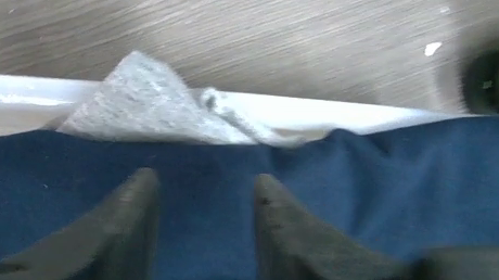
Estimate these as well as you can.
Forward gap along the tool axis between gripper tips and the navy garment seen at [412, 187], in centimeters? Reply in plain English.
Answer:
Roughly 2.3 centimetres.
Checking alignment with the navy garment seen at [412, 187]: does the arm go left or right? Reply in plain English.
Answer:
Right.
